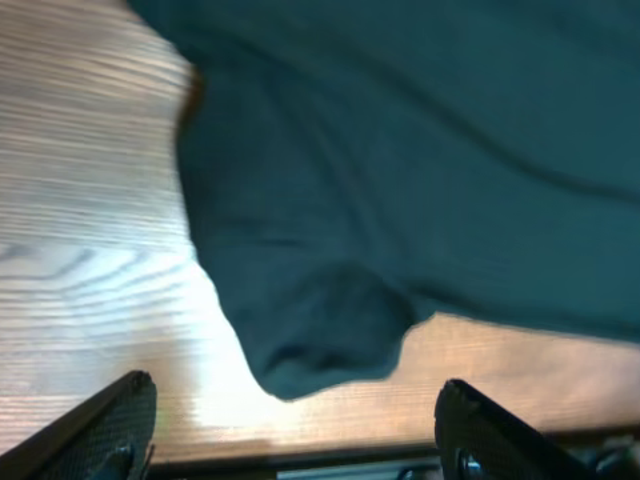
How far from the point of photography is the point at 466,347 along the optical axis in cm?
39.0

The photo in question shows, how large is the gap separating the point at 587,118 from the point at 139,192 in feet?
0.982

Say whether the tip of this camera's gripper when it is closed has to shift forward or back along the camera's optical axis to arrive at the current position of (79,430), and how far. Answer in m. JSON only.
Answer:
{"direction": "back", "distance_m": 0.031}

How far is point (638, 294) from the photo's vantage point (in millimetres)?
421

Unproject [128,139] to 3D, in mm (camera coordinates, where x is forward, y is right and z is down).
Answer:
(227, -103, -54)

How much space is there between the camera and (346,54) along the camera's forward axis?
0.784 ft

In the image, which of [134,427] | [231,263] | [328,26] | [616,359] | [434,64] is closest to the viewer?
[134,427]

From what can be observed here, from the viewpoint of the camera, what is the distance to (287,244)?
28.7 centimetres

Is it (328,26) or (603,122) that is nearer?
(328,26)

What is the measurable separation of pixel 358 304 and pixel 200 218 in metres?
0.137

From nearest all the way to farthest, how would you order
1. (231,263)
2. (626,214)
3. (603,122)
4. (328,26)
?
(328,26), (231,263), (603,122), (626,214)

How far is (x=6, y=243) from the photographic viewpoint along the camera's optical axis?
234 millimetres

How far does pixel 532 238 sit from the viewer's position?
1.135ft

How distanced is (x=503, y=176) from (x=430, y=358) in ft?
0.553

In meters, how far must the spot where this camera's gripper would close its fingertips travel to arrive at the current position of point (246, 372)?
0.253

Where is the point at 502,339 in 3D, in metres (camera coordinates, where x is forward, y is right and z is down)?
(0.398, 0.164, 0.090)

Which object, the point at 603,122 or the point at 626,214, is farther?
the point at 626,214

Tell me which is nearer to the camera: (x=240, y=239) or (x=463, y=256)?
(x=240, y=239)

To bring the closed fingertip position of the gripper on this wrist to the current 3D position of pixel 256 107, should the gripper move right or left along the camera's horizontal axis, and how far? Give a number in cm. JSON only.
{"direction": "left", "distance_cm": 3.0}

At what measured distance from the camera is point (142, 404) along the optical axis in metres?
0.087

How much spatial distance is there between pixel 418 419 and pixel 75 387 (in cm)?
30.4

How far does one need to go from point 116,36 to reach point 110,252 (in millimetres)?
121

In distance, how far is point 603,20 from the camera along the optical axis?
272mm

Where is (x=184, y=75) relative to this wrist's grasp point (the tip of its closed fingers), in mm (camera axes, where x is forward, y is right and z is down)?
(126, -65, -119)

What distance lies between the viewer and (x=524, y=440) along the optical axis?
6.6 cm

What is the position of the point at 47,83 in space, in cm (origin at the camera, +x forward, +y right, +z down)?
(20.4, -13.3, -7.7)

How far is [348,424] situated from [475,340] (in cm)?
13.7
